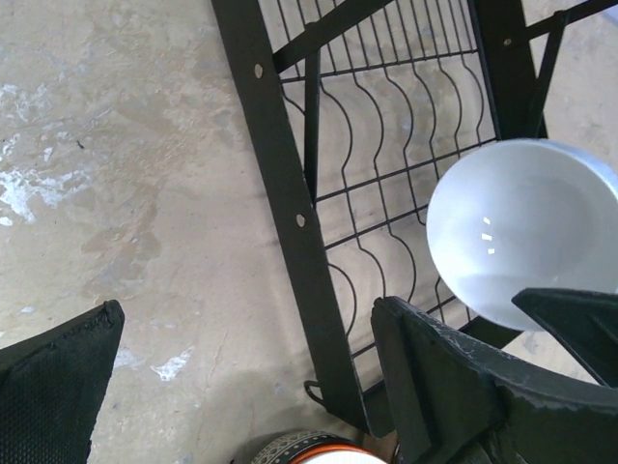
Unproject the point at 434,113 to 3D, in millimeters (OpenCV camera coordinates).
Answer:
(123, -117, 423)

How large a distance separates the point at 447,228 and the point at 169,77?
0.216 meters

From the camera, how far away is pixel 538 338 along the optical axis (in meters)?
0.517

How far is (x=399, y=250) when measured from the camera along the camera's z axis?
1.287 ft

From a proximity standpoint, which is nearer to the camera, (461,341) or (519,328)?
(461,341)

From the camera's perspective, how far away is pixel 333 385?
0.955 ft

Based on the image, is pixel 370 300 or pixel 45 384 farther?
pixel 370 300

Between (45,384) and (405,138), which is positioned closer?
(45,384)

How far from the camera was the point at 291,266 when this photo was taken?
0.977 ft

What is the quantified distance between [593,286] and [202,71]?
0.278 m

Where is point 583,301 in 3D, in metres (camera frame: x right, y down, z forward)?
(0.143, 0.036, 0.227)

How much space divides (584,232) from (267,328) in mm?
210

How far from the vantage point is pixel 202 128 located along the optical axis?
11.41 inches

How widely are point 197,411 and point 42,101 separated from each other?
0.733 feet

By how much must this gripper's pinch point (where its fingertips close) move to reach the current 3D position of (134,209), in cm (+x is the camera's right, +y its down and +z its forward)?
(-9.5, -4.1, 11.6)

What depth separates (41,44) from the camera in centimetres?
23.4

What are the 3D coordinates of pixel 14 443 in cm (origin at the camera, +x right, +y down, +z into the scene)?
(-6.1, 4.4, 8.1)

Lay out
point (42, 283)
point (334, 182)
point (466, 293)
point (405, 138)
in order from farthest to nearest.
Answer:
point (405, 138) → point (334, 182) → point (466, 293) → point (42, 283)

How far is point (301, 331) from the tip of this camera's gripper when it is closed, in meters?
0.192

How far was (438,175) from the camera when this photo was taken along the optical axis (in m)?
0.424

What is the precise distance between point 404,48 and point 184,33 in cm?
21.5

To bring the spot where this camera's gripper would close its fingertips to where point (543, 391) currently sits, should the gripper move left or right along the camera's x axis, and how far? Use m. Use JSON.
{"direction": "right", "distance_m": 0.058}

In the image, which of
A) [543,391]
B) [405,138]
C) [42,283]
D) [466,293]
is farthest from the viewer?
[405,138]

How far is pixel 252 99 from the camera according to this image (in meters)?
0.275

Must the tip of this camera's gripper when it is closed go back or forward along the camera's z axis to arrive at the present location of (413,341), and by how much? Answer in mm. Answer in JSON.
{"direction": "back", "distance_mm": 24}

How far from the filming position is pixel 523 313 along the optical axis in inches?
10.29
